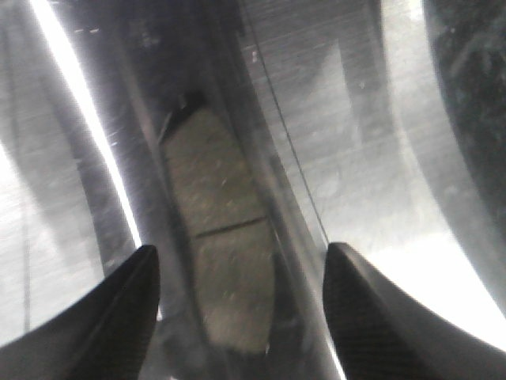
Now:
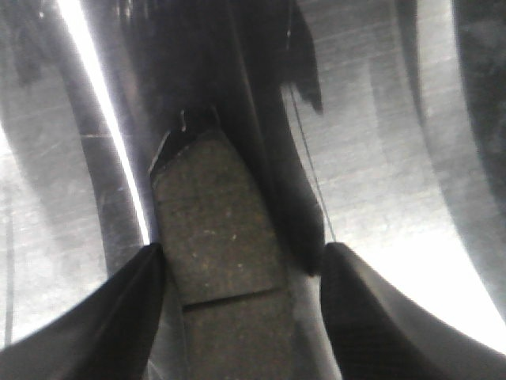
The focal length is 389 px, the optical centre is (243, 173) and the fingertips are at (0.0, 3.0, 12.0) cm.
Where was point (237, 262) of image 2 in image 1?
[227, 200]
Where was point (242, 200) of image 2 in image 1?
[227, 154]
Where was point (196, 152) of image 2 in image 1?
[192, 121]
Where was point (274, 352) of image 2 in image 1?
[259, 269]
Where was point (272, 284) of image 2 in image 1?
[254, 216]
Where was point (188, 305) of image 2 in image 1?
[193, 236]
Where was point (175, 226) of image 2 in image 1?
[179, 176]
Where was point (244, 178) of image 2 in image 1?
[228, 137]
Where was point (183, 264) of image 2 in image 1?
[187, 204]
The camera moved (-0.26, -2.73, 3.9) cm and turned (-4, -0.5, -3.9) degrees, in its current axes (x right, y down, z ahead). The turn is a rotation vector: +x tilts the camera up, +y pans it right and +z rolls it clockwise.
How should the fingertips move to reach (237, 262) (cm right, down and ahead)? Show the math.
In image 1: (227, 200)
Lens distortion: small
Without the rotation = (227, 200) rotated by (4, 0.5, 3.9) degrees = (230, 172)
Parallax in y = 172 - 262 = -90 px
Pixels from centre = 172 - 173 = -1 px
Depth = (focal length × move down - pixels from centre × move ahead) / parallax = (389 × (-2.73) - (-1) × 3.9) / (-90) = (-1061.97 - (-3.9)) / (-90) = -1058.07 / (-90) = 11.8 cm
Right of the camera = (x - centre x) × depth / focal length = (237 - 243) × 11.8 / 389 = -0.2 cm
Down from the camera = (y - centre y) × depth / focal length = (262 - 173) × 11.8 / 389 = 2.7 cm
From the fingertips = (right, down, depth) - fingertips = (-0.2, 2.7, 11.8) - (0.0, 3.0, 12.0) = (-0.2, -0.3, -0.2) cm
Between the fingers? yes
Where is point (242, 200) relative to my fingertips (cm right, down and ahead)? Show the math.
In image 1: (227, 154)
Lens distortion: small
Without the rotation = (227, 154) rotated by (4, 0.5, 3.9) degrees = (233, 126)
Parallax in y = 126 - 200 = -74 px
Pixels from centre = 126 - 173 = -47 px
Depth = (focal length × move down - pixels from centre × move ahead) / parallax = (389 × (-2.73) - (-47) × 3.9) / (-74) = (-1061.97 - (-183.3)) / (-74) = -878.67 / (-74) = 11.9 cm
Right of the camera = (x - centre x) × depth / focal length = (242 - 243) × 11.9 / 389 = 0.0 cm
Down from the camera = (y - centre y) × depth / focal length = (200 - 173) × 11.9 / 389 = 0.8 cm
From the fingertips = (right, down, depth) - fingertips = (0.0, 0.8, 11.9) - (0.0, 3.0, 12.0) = (0.0, -2.2, -0.1) cm
Between the fingers? no
